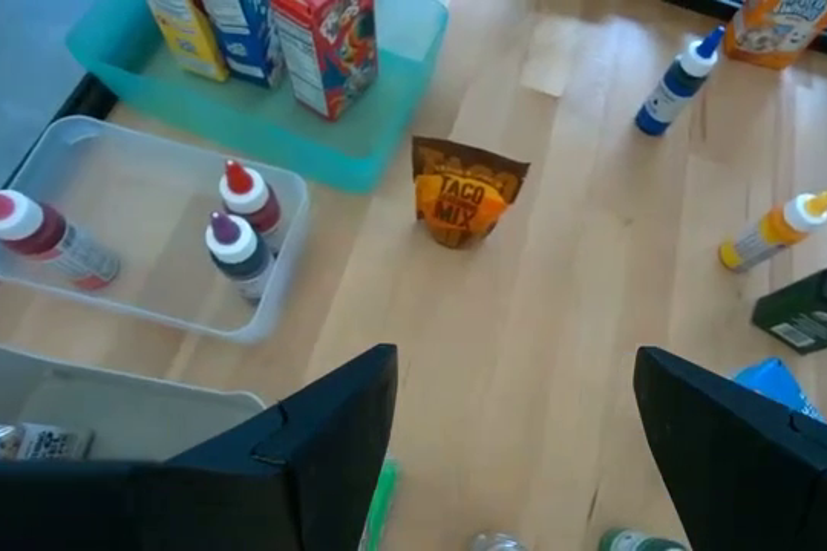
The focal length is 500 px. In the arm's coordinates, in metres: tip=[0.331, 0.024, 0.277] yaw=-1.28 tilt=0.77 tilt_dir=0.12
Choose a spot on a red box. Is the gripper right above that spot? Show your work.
Red box: pixel (326, 28)
Where the gripper would land: (422, 457)
Offset right in the picture ≈ -0.090 m
Offset up in the picture ≈ 0.294 m
Picture right, in the arm's axes = (cos(yaw), sin(yaw)) = (cos(-1.28), sin(-1.28)) = (0.287, -0.958)
Picture up, in the arm's axes = (-sin(yaw), cos(yaw)) = (0.958, 0.287)
Move = offset right × picture right + offset up × picture up = -0.090 × (0.287, -0.958) + 0.294 × (0.958, 0.287) = (0.256, 0.171) m
Target = tip + move = (0.331, 0.024) + (0.256, 0.171) = (0.587, 0.195) m
Distance to move = √(0.256² + 0.171²) = 0.308 m
Lined up (within 0.02 m)? 0.308 ≥ 0.02, so no
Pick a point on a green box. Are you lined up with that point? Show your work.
Green box: pixel (826, 312)
Where the gripper would land: (422, 457)
Offset right in the picture ≈ 0.305 m
Offset up in the picture ≈ 0.103 m
Picture right, in the arm's axes = (cos(yaw), sin(yaw)) = (cos(-1.28), sin(-1.28)) = (0.287, -0.958)
Picture up, in the arm's axes = (-sin(yaw), cos(yaw)) = (0.958, 0.287)
Move = offset right × picture right + offset up × picture up = 0.305 × (0.287, -0.958) + 0.103 × (0.958, 0.287) = (0.186, -0.263) m
Target = tip + move = (0.331, 0.024) + (0.186, -0.263) = (0.517, -0.239) m
Distance to move = √(0.186² + (-0.263)²) = 0.322 m
Lined up (within 0.02 m)? 0.322 ≥ 0.02, so no
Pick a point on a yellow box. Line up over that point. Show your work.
Yellow box: pixel (179, 31)
Where the gripper would land: (422, 457)
Offset right in the picture ≈ -0.216 m
Offset up in the picture ≈ 0.324 m
Picture right, in the arm's axes = (cos(yaw), sin(yaw)) = (cos(-1.28), sin(-1.28)) = (0.287, -0.958)
Picture up, in the arm's axes = (-sin(yaw), cos(yaw)) = (0.958, 0.287)
Move = offset right × picture right + offset up × picture up = -0.216 × (0.287, -0.958) + 0.324 × (0.958, 0.287) = (0.248, 0.300) m
Target = tip + move = (0.331, 0.024) + (0.248, 0.300) = (0.579, 0.324) m
Distance to move = √(0.248² + 0.300²) = 0.389 m
Lined up to begin with (within 0.02 m)? 0.389 ≥ 0.02, so no
